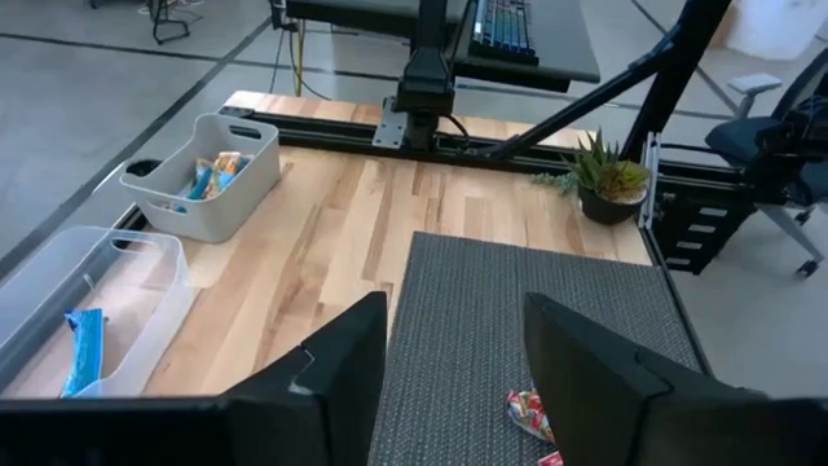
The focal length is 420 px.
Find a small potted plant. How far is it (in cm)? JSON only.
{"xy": [611, 179], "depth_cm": 61.6}
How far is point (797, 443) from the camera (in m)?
0.04
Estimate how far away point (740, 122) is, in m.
1.79
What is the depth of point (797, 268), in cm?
177.5
